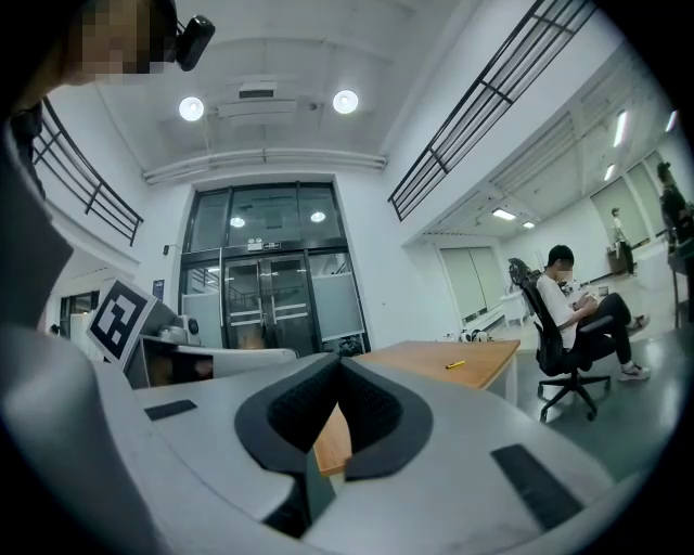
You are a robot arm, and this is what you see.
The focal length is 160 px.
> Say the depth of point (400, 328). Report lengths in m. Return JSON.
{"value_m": 2.872}
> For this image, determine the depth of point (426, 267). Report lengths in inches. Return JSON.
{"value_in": 135.4}
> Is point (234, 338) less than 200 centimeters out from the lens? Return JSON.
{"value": false}
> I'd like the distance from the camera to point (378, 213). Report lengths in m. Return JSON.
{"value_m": 3.551}
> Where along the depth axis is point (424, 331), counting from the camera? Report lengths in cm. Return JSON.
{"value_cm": 298.0}
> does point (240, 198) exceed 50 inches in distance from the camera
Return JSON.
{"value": true}
